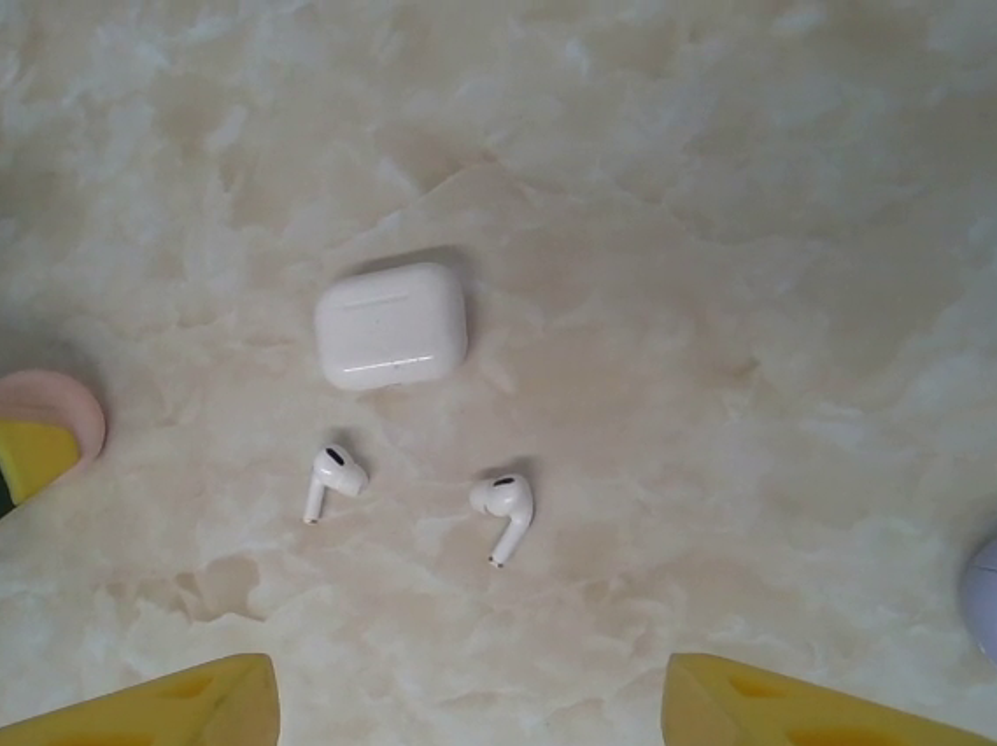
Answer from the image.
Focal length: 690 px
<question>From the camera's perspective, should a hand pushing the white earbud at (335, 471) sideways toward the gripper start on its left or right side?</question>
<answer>Left.</answer>
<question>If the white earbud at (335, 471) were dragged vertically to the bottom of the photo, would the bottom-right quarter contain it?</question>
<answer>No.</answer>
